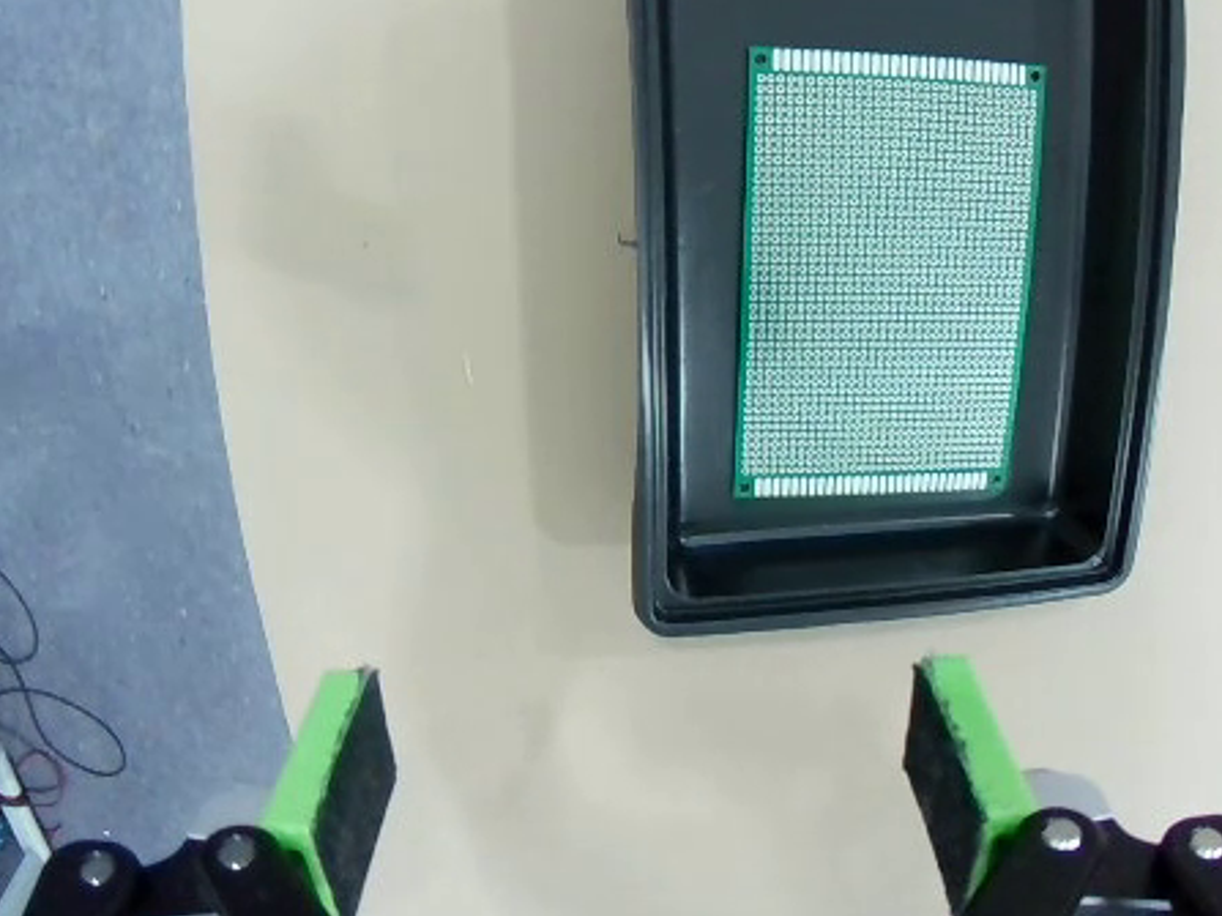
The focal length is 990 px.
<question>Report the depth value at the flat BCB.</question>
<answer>around 0.252 m</answer>
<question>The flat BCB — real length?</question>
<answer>around 0.119 m</answer>
